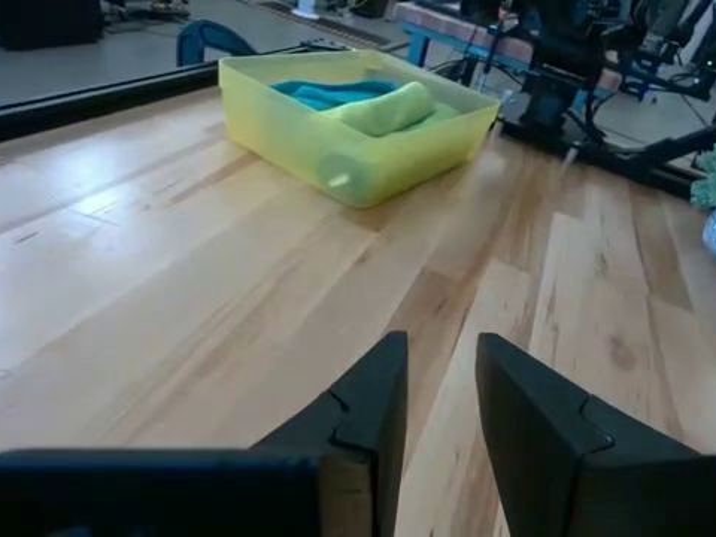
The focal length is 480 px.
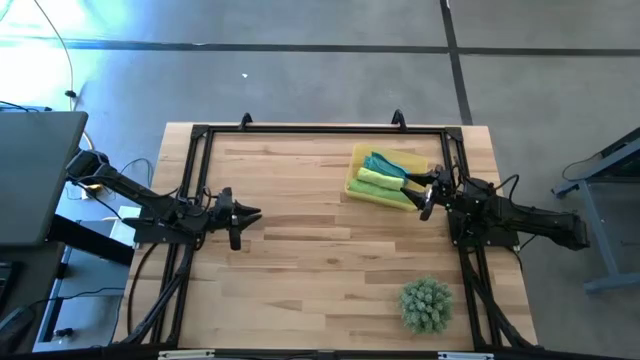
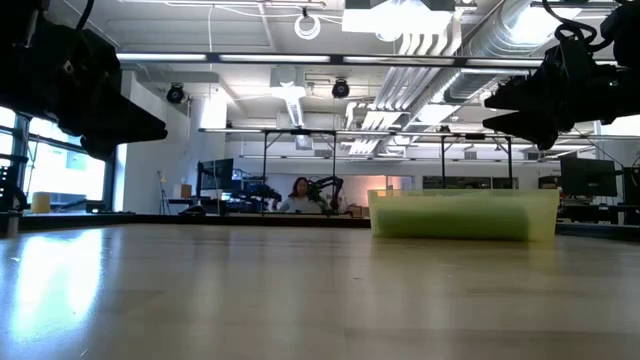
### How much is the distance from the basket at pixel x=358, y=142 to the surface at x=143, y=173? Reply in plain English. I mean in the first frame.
I get 16.5 centimetres.

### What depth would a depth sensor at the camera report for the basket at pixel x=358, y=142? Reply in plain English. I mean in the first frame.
37.6 centimetres, roughly.

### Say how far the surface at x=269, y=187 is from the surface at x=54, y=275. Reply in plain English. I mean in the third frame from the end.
approx 17.3 centimetres

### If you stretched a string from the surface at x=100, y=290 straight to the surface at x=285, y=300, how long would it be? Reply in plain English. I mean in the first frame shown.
That's roughly 9.9 centimetres.

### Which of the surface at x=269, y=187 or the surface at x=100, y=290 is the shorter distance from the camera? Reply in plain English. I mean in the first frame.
The surface at x=100, y=290, by the look of it.

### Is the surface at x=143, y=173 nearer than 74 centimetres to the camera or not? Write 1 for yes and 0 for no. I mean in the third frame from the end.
1

